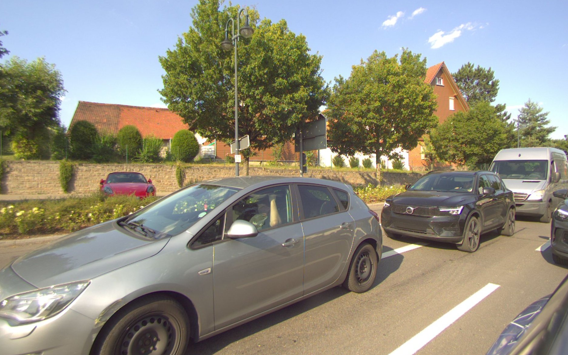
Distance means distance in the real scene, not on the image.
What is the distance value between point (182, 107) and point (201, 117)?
1.00 m

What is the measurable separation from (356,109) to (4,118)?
2021 cm

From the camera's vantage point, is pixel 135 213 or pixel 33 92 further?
pixel 33 92

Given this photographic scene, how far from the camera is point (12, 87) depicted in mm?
16948

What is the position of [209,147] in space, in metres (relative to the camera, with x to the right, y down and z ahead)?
(-6.40, -2.48, 25.59)

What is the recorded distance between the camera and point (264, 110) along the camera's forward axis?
467 inches

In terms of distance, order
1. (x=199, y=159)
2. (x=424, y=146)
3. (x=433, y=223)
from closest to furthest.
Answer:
(x=433, y=223), (x=199, y=159), (x=424, y=146)

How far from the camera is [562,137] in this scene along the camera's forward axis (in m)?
40.4

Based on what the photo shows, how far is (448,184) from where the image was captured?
8094 mm

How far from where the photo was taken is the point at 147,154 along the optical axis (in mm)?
21125

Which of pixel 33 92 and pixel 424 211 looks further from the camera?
pixel 33 92

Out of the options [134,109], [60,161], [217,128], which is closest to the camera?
[217,128]

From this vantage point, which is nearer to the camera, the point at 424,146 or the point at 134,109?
the point at 424,146

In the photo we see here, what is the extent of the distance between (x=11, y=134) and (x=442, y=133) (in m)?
32.7

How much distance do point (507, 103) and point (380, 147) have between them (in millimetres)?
29733

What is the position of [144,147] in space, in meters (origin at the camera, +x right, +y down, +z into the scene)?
(-9.94, -2.07, 21.32)

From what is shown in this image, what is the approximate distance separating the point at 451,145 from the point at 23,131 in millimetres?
30669

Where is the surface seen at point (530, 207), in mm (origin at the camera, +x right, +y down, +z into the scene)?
(7945, 929, 9924)

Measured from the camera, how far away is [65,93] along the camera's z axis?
795 inches

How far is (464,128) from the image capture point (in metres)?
22.8

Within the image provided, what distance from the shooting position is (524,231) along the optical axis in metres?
8.28

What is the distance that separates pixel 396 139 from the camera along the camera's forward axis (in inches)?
808

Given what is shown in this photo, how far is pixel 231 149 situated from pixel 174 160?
42.1 ft
